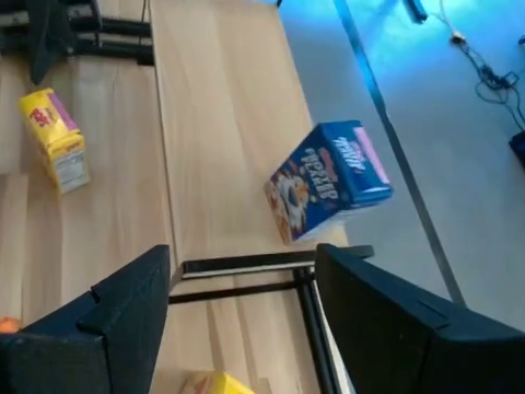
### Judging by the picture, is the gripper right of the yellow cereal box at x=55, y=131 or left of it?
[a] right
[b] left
[a] right

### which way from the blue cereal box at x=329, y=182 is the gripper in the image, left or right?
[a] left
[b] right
[a] left

